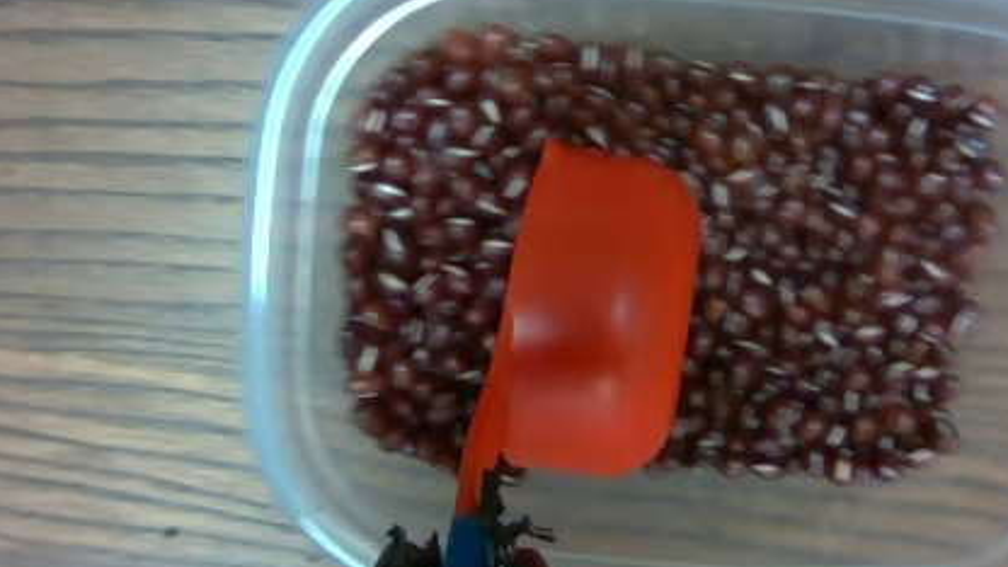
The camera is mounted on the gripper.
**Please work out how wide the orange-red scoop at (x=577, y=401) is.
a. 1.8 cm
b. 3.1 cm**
b

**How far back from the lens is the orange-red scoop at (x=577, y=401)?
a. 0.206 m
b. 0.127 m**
b

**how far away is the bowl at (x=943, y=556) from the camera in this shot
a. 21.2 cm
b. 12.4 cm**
a

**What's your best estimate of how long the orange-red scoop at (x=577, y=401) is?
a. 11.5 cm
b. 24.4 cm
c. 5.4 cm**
c

